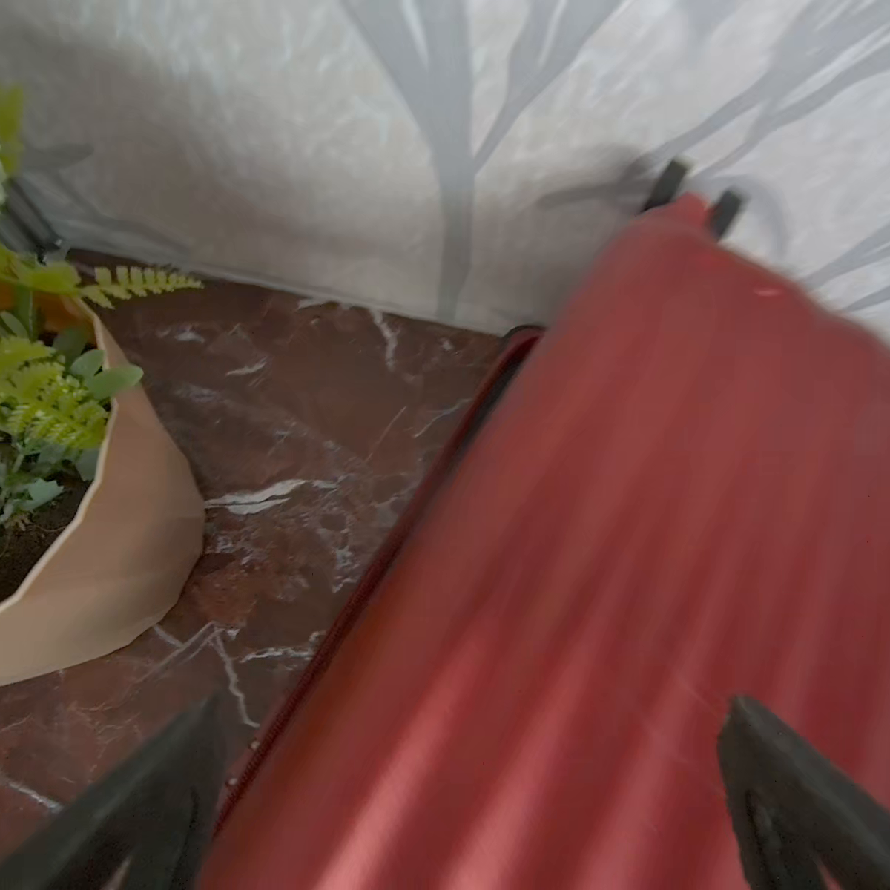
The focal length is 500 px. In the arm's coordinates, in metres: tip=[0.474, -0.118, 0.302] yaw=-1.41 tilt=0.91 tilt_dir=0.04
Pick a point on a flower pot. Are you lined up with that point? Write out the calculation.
Flower pot: at (100, 588)
Where the gripper would land if lowered straight down: (414, 699)
Error right in the picture ~ -0.153 m
Error up in the picture ~ 0.047 m
Picture right, in the arm's axes = (cos(yaw), sin(yaw)) = (cos(-1.41), sin(-1.41)) = (0.160, -0.987)
Picture up, in the arm's axes = (-sin(yaw), cos(yaw)) = (0.987, 0.160)
Move = error right * picture right + error up * picture up = -0.153 * (0.160, -0.987) + 0.047 * (0.987, 0.160) = (0.022, 0.159) m
New position = tip + move = (0.474, -0.118) + (0.022, 0.159) = (0.496, 0.041) m
Distance to move = sqrt(0.022**2 + 0.159**2) = 0.161 m
Lined up (within 0.02 m)? 0.161 >= 0.02, so no
